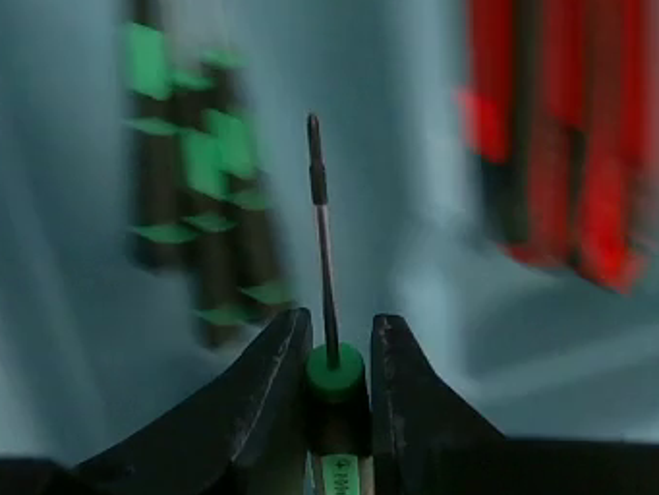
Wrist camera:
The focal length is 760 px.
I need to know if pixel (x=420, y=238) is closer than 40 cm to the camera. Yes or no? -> yes
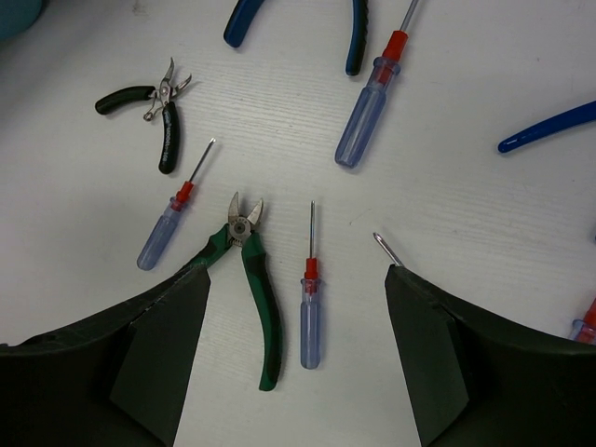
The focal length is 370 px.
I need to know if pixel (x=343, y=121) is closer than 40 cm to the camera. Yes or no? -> yes
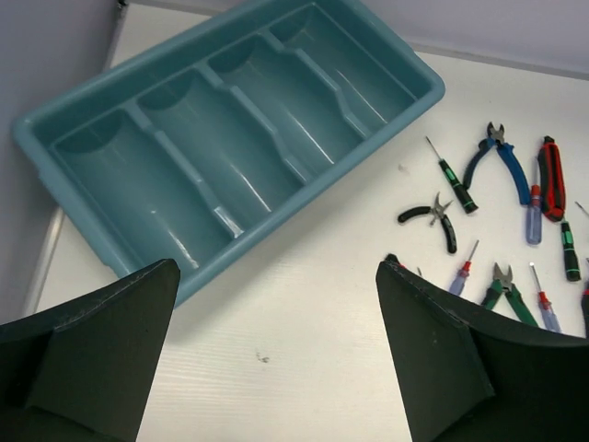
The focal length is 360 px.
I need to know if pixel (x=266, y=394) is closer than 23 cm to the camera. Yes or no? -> no
